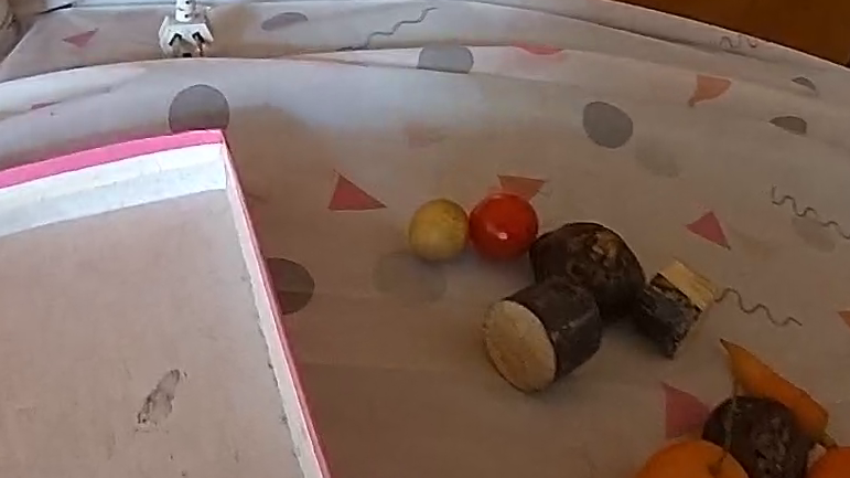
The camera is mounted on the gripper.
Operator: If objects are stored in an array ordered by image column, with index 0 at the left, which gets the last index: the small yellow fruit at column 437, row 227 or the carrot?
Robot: the carrot
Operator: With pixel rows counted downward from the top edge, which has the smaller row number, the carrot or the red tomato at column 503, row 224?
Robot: the red tomato
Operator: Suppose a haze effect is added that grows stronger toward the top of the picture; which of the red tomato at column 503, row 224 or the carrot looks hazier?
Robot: the red tomato
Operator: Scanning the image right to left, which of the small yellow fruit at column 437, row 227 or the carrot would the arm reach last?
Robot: the small yellow fruit
